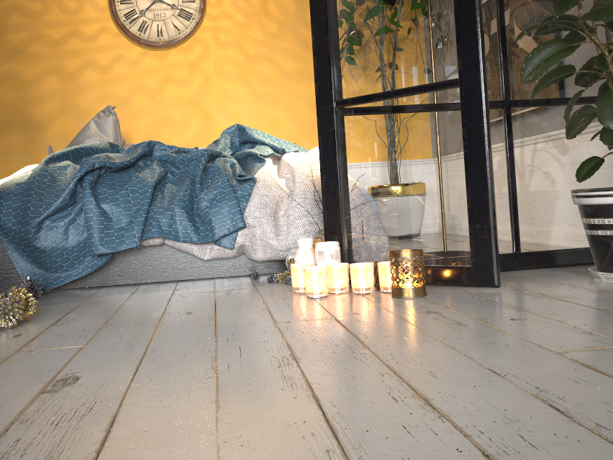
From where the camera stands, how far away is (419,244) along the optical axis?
7.04ft

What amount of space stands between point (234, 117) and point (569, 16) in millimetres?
3024

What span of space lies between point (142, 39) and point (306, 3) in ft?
4.33

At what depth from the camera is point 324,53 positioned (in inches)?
90.8

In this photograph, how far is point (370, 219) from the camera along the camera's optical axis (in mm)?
2257

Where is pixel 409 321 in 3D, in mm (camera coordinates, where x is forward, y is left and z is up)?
(1603, -254, -225)

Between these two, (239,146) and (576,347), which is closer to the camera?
(576,347)

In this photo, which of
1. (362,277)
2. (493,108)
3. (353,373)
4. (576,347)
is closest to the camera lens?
(353,373)

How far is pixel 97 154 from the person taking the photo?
308 centimetres

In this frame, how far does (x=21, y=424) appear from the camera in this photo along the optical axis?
98 cm

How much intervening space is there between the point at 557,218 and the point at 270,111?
291 cm

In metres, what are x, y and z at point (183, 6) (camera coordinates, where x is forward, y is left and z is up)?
(4.79, 0.95, 1.72)

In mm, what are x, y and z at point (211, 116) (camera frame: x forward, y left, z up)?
(4893, 736, 885)

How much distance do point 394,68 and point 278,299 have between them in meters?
0.87

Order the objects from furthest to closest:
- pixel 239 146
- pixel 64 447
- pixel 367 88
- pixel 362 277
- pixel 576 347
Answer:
pixel 239 146, pixel 367 88, pixel 362 277, pixel 576 347, pixel 64 447

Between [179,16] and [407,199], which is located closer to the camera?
[407,199]

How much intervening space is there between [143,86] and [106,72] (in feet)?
0.97

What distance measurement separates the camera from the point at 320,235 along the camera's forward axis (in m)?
2.54

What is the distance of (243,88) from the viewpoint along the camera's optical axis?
4.92m

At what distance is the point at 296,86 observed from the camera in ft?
16.3

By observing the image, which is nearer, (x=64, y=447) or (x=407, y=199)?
(x=64, y=447)

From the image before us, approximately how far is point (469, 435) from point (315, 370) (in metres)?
0.41

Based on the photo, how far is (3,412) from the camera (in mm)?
1040
